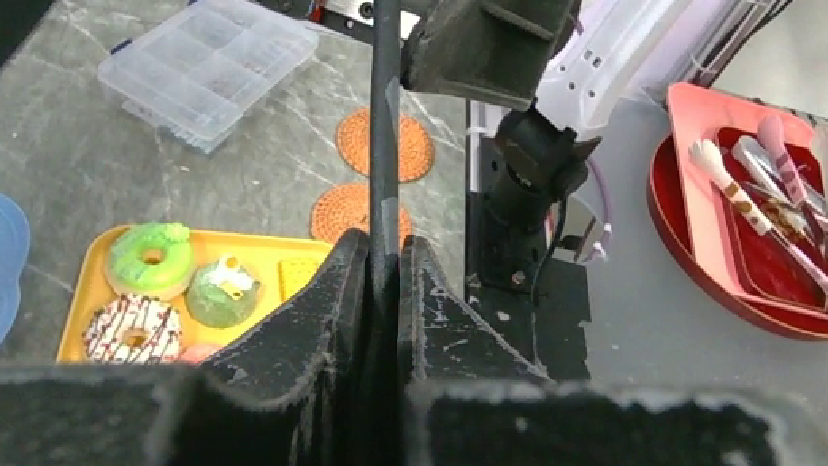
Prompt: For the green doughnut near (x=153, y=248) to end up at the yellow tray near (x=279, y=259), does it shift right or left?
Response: Right

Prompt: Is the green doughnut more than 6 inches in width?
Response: No

